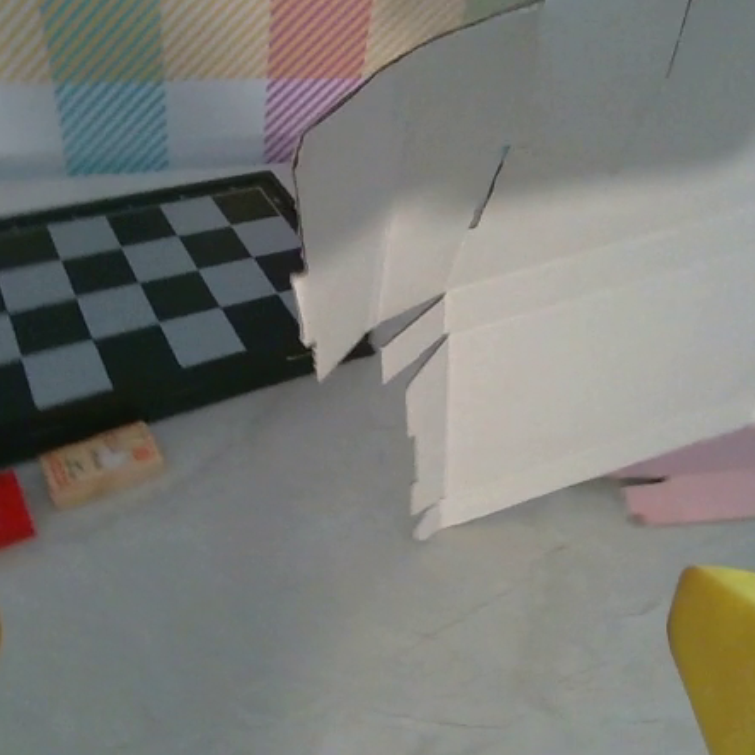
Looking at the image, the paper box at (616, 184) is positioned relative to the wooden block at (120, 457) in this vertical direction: up.
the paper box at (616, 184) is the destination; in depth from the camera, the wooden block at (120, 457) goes closer
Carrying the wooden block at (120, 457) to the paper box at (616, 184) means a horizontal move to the right in the frame.
